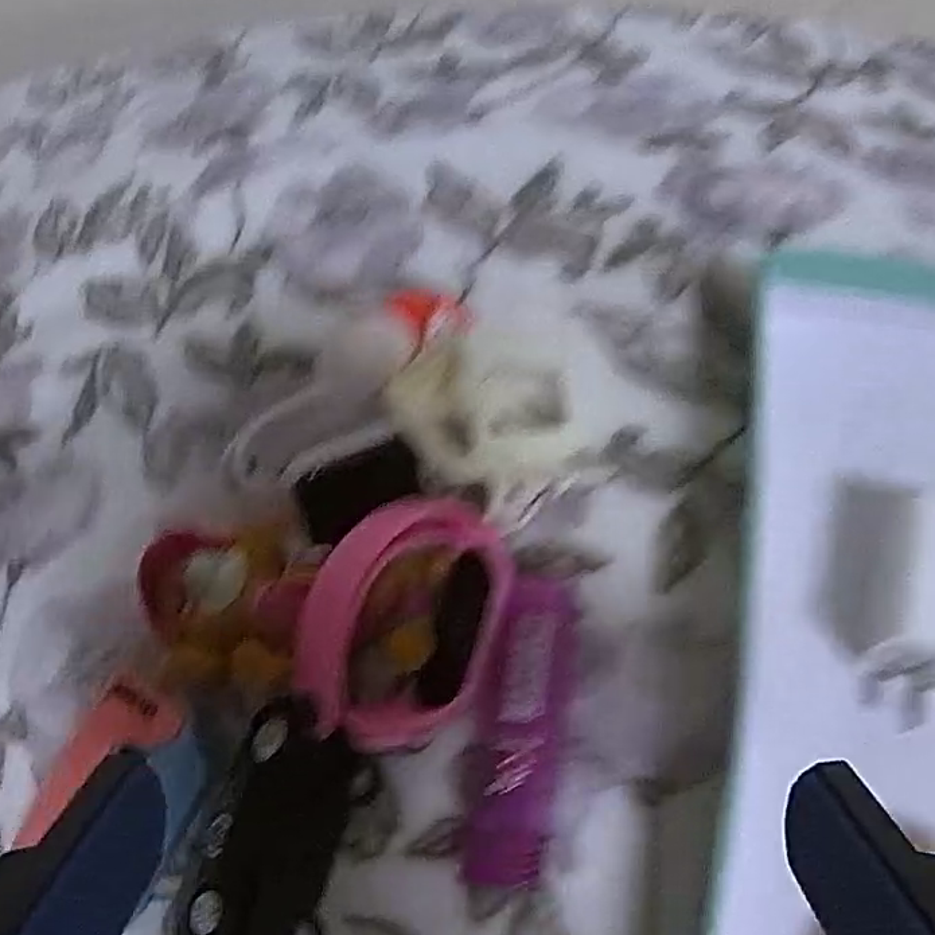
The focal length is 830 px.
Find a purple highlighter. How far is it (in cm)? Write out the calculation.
Location: (517, 750)
Edges: (478, 726), (563, 740)
Size in pixels = √((563 − 478)² + (740 − 726)²) = 86 px
Real size ≈ 2.1 cm
Depth = focal length × real size / size in pixels = 830 × 2.1 / 86 = 20.3 cm
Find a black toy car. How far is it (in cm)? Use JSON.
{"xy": [277, 817], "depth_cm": 17.8}
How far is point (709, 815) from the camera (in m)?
0.187
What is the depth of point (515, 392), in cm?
21.4
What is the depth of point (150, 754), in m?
0.197
